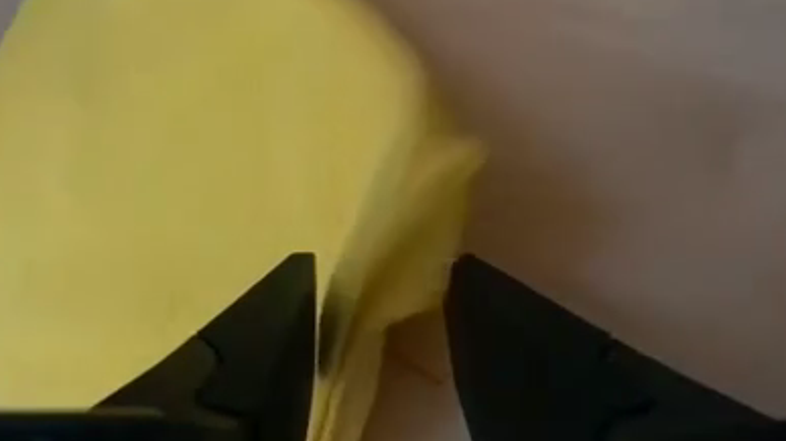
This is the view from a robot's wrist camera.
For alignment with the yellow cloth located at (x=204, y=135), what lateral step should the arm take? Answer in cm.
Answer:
For the yellow cloth located at (x=204, y=135): 4.3cm left.
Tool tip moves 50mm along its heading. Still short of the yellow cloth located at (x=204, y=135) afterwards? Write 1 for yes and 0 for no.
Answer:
1
